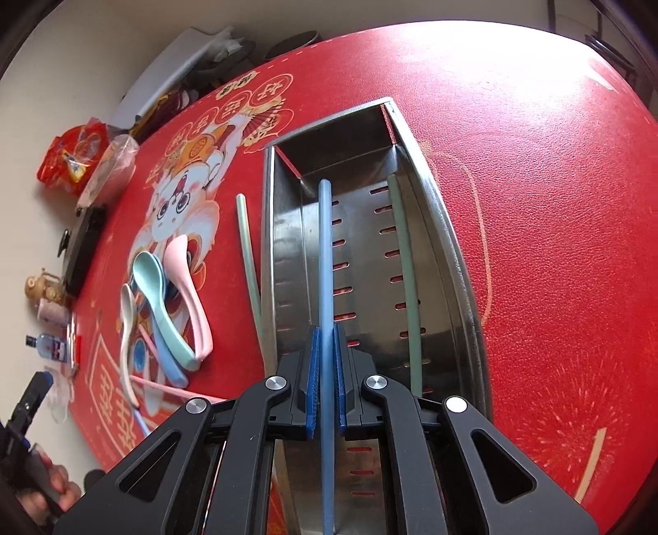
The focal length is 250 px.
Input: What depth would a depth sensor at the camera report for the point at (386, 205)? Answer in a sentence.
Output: That's 15.7 cm.
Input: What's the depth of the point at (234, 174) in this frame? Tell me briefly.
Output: Roughly 23.9 cm.
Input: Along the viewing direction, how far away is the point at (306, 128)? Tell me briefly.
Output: Approximately 15.5 cm.
